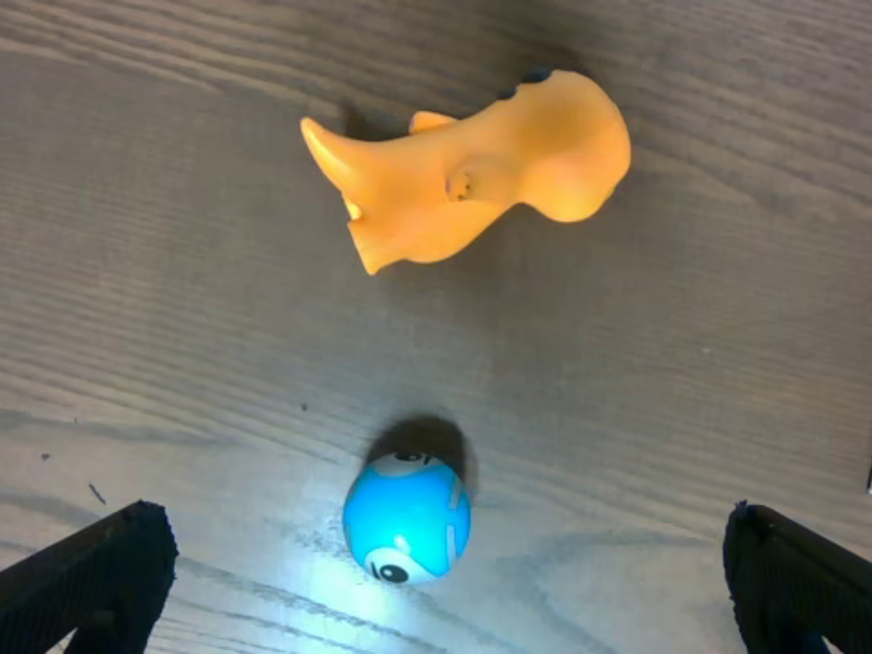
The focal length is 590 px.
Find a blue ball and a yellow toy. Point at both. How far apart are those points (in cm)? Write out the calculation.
Blue ball: at (407, 502), depth ≈ 25.2 cm
Yellow toy: at (431, 182), depth ≈ 25.3 cm
Gap in the image plane ≈ 13.7 cm
Depth gap = 25.3 − 25.2 = 0.1 cm
Total distance = √(gap in the image plane² + depth gap²) = √(13.7² + 0.1²) = 13.7 cm
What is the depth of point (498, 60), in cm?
31.9
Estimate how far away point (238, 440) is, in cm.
30.7
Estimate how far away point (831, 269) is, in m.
0.316
